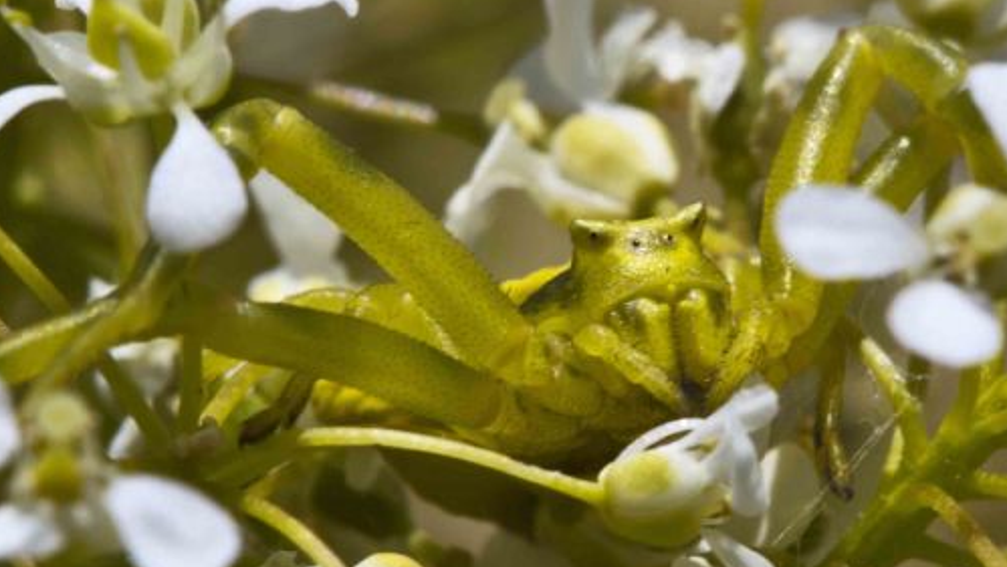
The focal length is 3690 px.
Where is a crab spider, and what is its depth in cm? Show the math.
Position in the image: (576, 315)
Endpoints: (13, 372), (1005, 182)
Size in the image = √((1005 - 13)² + (372 - 182)²) = 1010 px
Physical size ≈ 1.3 cm
Depth = focal length × physical size / size in the image = 3690 × 1.3 / 1010 = 4.7 cm
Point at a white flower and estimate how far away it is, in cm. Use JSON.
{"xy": [142, 75], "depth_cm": 4.7}
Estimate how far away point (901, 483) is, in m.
0.048
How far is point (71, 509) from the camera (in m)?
0.043
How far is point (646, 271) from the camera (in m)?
0.048
